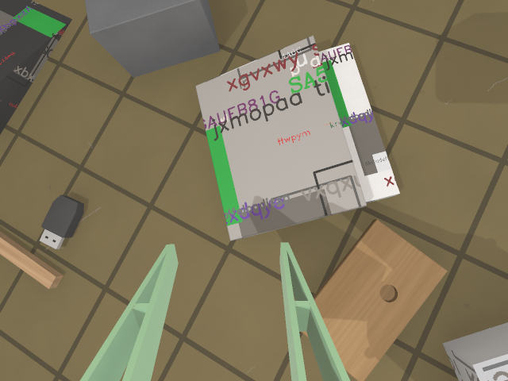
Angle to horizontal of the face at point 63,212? About 0°
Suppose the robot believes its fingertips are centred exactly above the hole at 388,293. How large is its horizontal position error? About 8 cm
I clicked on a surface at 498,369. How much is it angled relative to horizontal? About 0°
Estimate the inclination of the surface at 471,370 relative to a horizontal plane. About 89°
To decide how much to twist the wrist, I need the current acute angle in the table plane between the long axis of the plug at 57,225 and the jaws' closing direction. About 66°
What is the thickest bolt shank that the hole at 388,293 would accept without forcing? About 1 cm
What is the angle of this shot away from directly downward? About 12°
